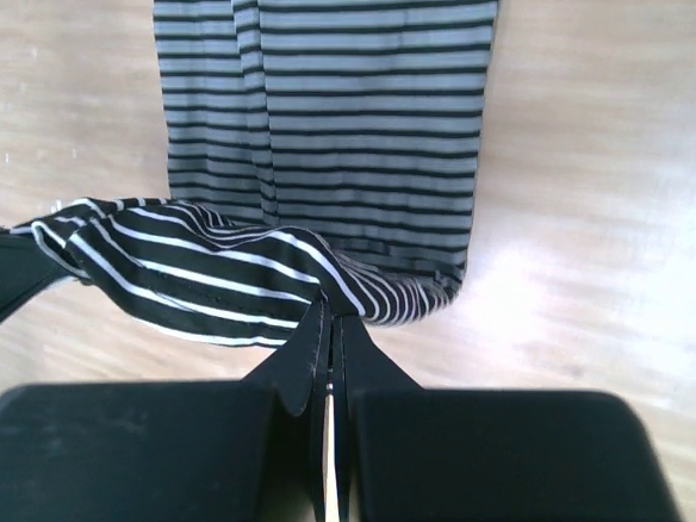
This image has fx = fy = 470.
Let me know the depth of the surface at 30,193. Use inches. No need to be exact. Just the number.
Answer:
15
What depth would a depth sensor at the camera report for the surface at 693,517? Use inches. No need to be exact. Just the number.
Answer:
9
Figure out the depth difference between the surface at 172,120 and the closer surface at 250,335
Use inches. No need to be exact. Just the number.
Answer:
4
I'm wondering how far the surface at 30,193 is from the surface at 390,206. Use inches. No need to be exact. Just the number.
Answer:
12
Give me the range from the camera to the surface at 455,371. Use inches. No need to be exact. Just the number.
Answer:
11
